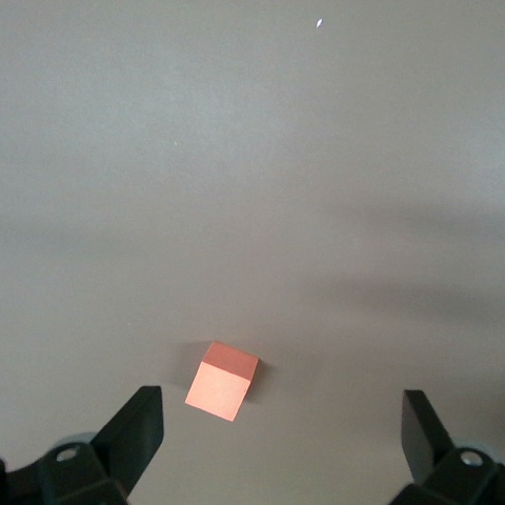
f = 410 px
1. From fingertips to the orange block at <224, 376>, what's the distance?
33.2 cm in a straight line.
